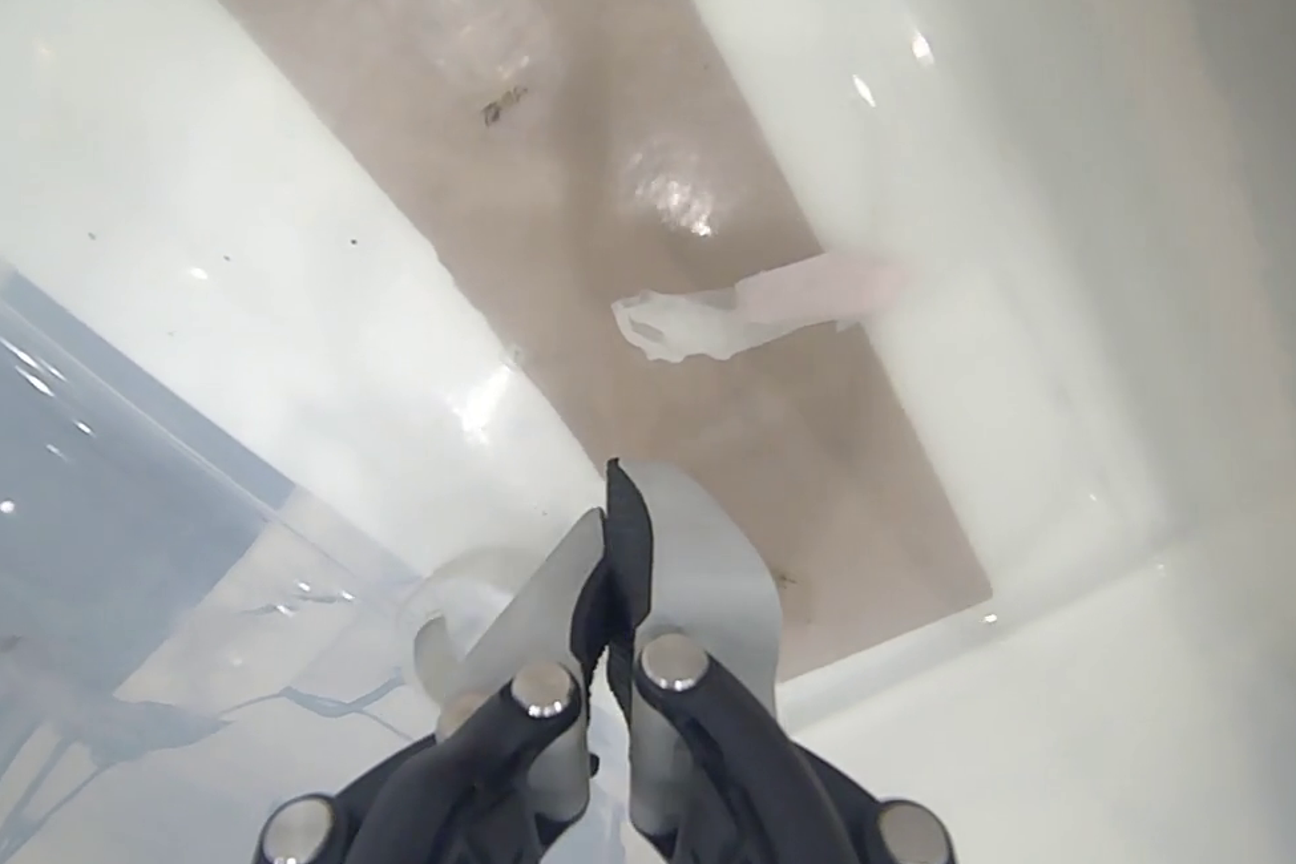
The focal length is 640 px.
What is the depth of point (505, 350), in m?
0.124
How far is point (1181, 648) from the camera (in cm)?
16.2
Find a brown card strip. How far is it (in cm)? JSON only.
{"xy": [487, 20], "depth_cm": 9.3}
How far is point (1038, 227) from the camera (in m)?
0.106
